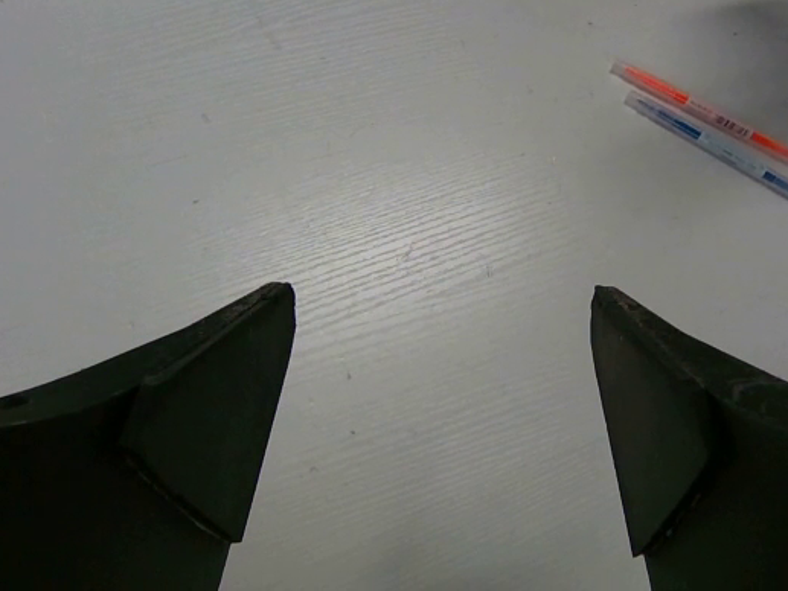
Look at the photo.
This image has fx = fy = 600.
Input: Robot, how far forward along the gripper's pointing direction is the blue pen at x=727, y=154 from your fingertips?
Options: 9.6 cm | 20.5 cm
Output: 20.5 cm
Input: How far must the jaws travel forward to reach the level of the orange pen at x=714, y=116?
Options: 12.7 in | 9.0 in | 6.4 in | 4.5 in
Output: 9.0 in
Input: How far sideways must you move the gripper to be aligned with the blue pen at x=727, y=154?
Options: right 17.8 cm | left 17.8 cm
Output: right 17.8 cm
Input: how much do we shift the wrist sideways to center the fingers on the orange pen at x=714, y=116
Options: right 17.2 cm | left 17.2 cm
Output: right 17.2 cm
